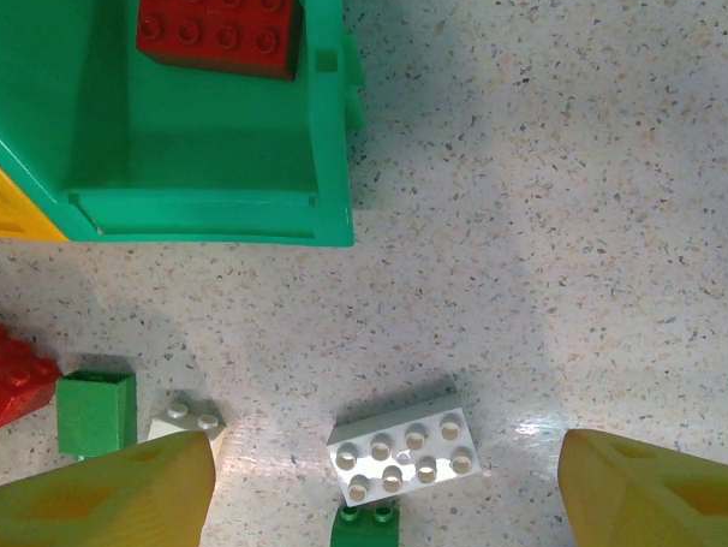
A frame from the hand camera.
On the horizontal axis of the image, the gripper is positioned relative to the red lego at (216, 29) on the right.
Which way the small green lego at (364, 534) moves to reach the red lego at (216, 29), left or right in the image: left.
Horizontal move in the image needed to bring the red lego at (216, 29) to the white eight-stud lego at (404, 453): right.
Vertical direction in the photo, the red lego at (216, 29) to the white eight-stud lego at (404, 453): down.
